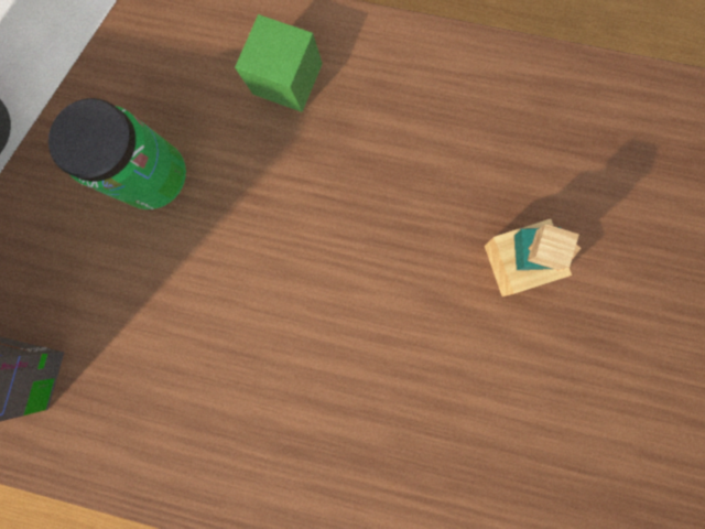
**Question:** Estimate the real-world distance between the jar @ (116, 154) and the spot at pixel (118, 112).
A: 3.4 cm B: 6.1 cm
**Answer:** A

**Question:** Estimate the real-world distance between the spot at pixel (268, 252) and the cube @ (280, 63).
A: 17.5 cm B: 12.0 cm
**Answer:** A

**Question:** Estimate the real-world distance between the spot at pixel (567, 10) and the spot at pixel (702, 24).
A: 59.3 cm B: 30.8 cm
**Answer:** B

